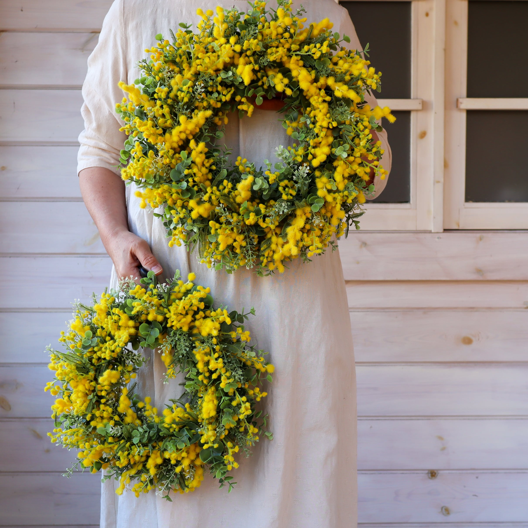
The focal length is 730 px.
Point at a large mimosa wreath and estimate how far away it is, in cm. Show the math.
Pixel: (133, 418)
Edge pixels: (49, 347), (271, 434)
Span in the image = sqrt((271 - 49)**2 + (434 - 347)**2) = 238 px
True span ~ 41.3 cm
Distance from the camera = focal length * true span / span in the image = 730 * 41.3 / 238 = 126.7 cm
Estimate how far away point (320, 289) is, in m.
1.347
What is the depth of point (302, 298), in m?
1.332
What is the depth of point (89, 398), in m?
1.258
